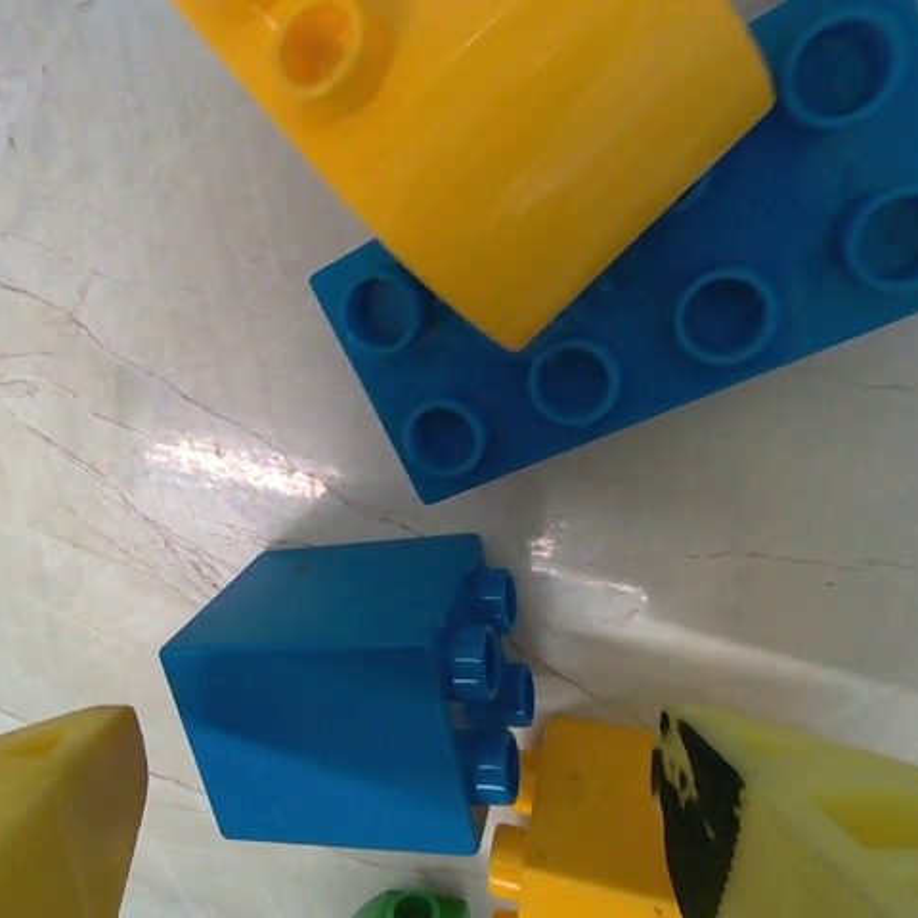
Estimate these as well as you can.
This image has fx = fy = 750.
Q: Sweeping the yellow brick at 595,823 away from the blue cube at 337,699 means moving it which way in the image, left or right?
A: right
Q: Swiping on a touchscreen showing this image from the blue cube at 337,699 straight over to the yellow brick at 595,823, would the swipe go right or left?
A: right
